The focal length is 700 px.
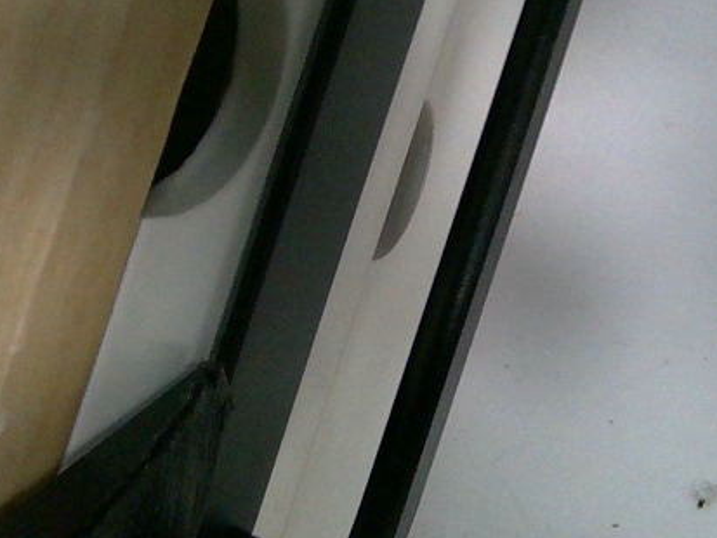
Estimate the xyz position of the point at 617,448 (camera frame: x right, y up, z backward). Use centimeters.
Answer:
(9.6, -6.7, -25.1)

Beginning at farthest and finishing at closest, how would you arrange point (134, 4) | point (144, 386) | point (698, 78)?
point (698, 78)
point (144, 386)
point (134, 4)

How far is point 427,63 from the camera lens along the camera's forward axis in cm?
14.8

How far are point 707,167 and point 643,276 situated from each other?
0.155 ft

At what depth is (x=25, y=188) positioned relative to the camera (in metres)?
0.078

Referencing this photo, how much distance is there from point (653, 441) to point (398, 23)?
0.194 m

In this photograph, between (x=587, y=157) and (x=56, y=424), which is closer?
(x=56, y=424)

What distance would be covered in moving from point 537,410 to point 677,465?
0.054 meters

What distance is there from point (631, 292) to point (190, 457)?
201 mm

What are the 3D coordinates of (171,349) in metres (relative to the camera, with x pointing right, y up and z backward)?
(-0.026, -0.011, -0.101)

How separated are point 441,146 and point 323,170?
7.0cm

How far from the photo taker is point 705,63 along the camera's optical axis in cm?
24.4

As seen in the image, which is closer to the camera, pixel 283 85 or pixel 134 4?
pixel 134 4

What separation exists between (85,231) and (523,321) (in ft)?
0.686

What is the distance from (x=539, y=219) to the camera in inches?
10.42

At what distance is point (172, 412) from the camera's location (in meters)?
0.090

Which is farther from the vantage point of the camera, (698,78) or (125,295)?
(698,78)

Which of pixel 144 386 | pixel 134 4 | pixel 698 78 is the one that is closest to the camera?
pixel 134 4

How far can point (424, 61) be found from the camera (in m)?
0.146

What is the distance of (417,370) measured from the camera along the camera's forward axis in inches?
4.26

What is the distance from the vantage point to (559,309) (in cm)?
26.1

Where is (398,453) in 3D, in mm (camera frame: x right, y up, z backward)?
(6, -28, -108)

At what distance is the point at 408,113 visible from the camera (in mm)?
149
